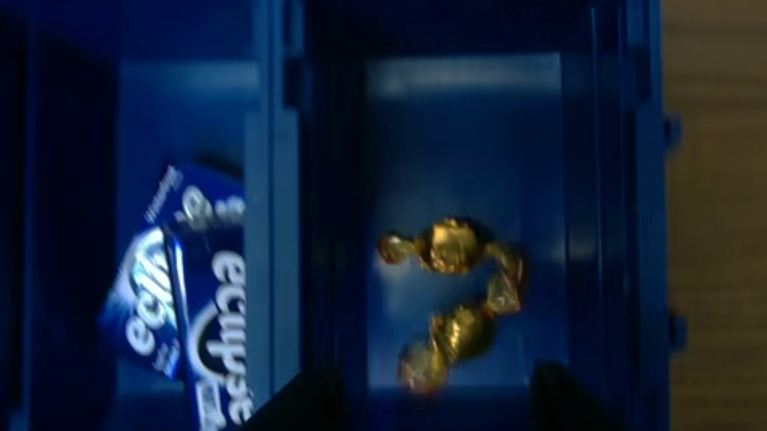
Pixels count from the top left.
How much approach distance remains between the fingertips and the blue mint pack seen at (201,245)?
7.1 centimetres
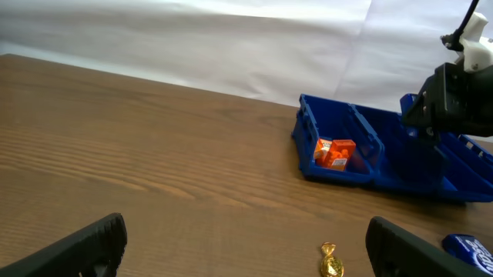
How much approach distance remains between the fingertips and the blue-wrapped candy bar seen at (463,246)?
15.4 centimetres
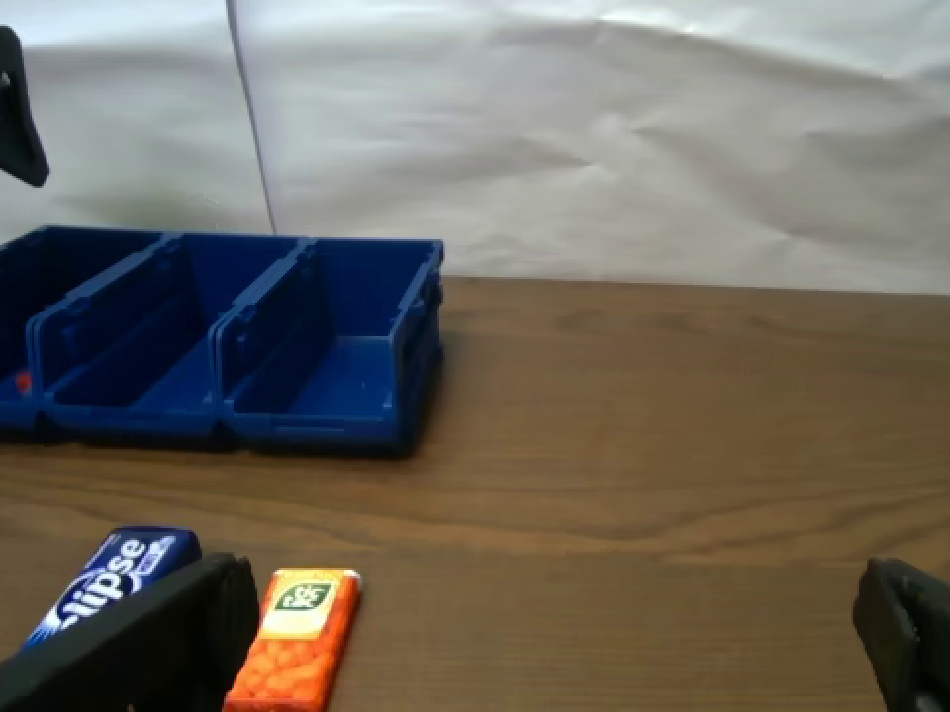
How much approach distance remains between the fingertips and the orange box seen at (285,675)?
8.3 centimetres
